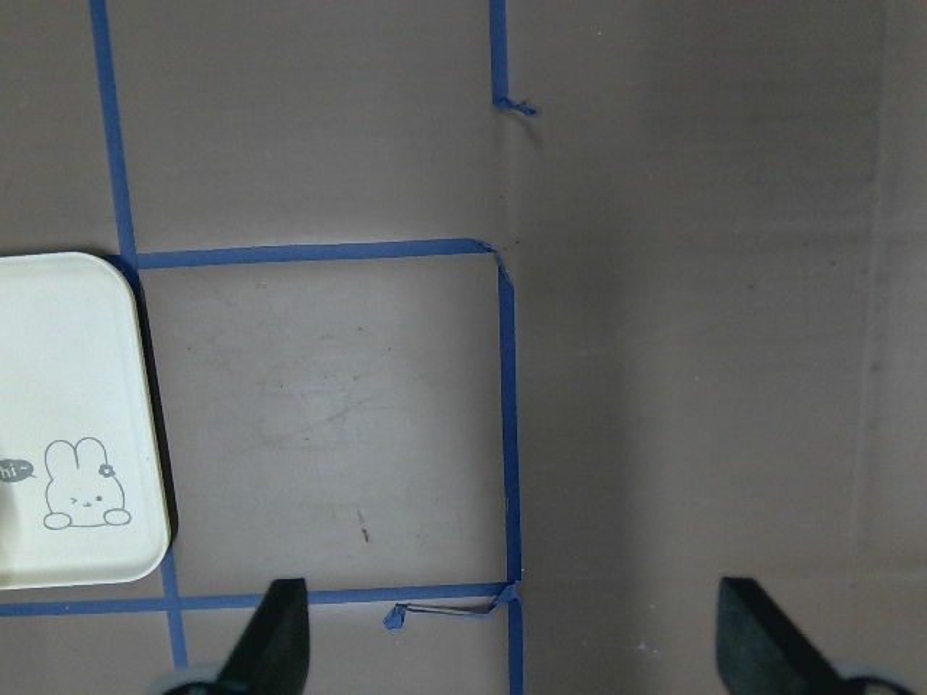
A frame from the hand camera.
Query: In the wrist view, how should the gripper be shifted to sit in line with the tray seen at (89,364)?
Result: left 25.9 centimeters, up 1.9 centimeters
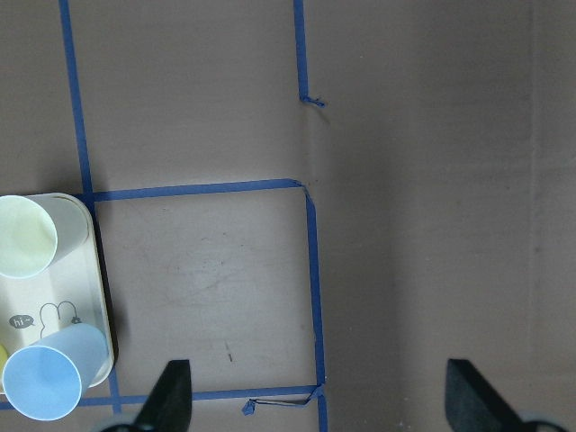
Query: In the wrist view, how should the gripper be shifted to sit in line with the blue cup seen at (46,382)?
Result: left 27.0 centimeters, down 14.5 centimeters
